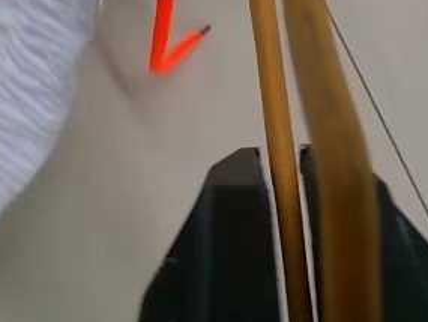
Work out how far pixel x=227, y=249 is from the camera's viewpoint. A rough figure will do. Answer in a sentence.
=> The estimated depth of pixel x=227, y=249 from the camera is 7 centimetres.
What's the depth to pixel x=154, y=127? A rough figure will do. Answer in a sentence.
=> Pixel x=154, y=127 appears at a camera distance of 21 centimetres.
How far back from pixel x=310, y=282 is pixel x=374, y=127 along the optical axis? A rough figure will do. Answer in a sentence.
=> The depth of pixel x=374, y=127 exceeds that of pixel x=310, y=282 by 21 centimetres.
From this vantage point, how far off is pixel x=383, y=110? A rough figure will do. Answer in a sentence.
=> The scene depth at pixel x=383, y=110 is 30 centimetres.
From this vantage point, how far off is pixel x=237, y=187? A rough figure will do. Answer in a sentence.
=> From the viewpoint of this photo, pixel x=237, y=187 is 8 centimetres away.
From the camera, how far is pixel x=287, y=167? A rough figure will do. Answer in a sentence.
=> From the viewpoint of this photo, pixel x=287, y=167 is 8 centimetres away.
